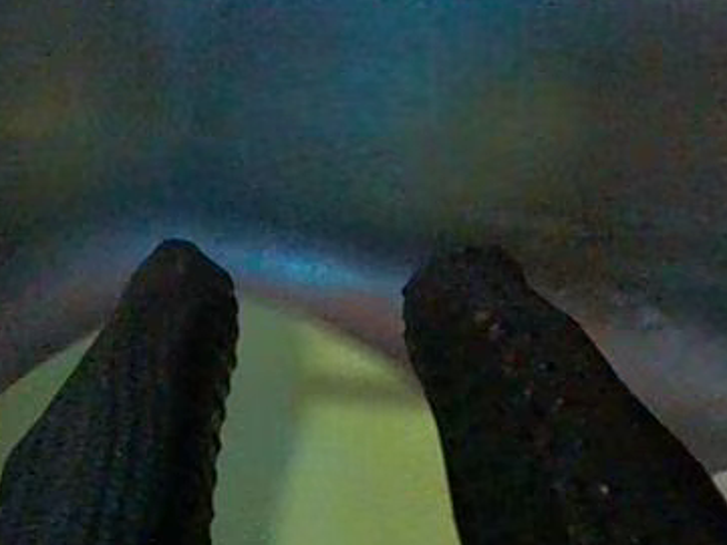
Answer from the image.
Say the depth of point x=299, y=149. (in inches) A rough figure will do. 14 in from the camera.
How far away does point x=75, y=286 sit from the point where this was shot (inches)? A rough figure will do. I'd say 14 in.
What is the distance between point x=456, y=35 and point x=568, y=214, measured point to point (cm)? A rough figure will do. About 9 cm.
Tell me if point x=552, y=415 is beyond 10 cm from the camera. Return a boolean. False
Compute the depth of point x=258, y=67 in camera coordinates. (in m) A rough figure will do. 0.33 m.
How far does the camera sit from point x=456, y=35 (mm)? About 310 mm.
